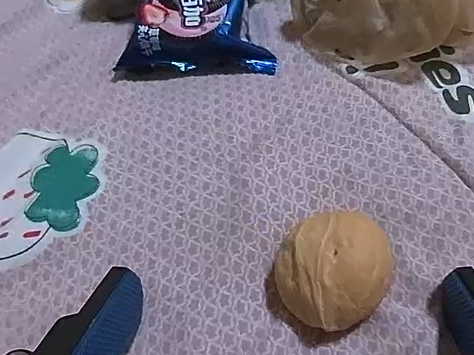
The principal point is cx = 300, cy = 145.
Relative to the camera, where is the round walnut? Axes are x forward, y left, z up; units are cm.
(10.7, -1.0, -2.8)

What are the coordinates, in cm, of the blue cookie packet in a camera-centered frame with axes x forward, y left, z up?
(17.5, 4.6, 5.7)

